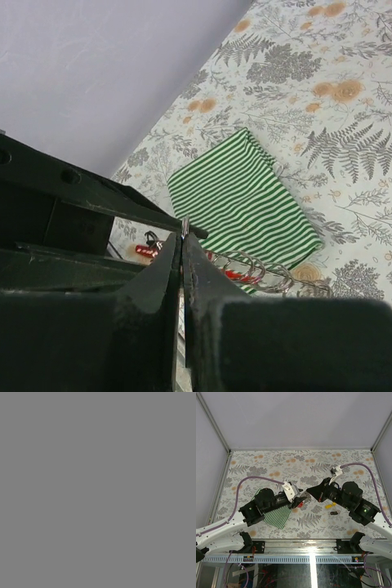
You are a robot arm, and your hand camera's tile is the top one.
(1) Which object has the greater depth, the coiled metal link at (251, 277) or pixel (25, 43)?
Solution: pixel (25, 43)
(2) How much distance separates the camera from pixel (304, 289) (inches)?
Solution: 16.4 inches
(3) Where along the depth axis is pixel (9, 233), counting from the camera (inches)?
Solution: 6.0 inches
